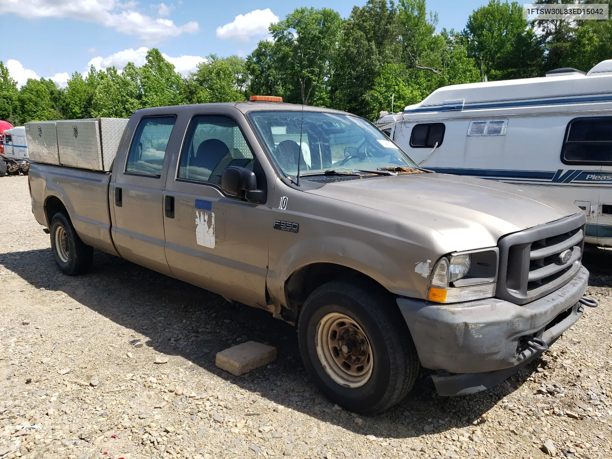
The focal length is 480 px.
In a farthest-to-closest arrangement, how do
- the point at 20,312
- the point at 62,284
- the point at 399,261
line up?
the point at 62,284, the point at 20,312, the point at 399,261

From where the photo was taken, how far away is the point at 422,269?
265 cm

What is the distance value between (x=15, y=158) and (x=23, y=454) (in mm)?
29312

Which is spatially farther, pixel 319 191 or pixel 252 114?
pixel 252 114

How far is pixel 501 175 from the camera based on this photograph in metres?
8.37

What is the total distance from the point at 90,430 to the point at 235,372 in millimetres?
1066

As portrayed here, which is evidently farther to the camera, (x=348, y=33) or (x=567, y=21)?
(x=348, y=33)

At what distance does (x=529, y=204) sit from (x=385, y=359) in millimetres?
1486

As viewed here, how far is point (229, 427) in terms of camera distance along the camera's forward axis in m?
3.02

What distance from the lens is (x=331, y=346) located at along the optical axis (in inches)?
128

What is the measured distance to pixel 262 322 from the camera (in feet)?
15.7

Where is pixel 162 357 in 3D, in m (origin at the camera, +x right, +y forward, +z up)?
(-1.19, 4.00, -1.06)

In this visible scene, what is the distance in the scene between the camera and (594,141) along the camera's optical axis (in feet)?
23.8

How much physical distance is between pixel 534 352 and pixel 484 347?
44cm

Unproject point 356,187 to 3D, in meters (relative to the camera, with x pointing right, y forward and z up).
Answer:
(0.35, 3.32, 0.29)

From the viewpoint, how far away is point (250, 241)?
3604 millimetres

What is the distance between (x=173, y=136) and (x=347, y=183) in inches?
72.7

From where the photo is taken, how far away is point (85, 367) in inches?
150

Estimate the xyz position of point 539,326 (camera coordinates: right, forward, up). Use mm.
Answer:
(1394, 2871, -580)

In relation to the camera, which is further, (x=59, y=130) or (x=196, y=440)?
(x=59, y=130)

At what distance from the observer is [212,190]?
3912mm

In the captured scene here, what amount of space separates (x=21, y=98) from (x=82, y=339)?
227 ft

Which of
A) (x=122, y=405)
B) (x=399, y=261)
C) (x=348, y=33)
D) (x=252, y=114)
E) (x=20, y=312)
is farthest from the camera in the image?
(x=348, y=33)
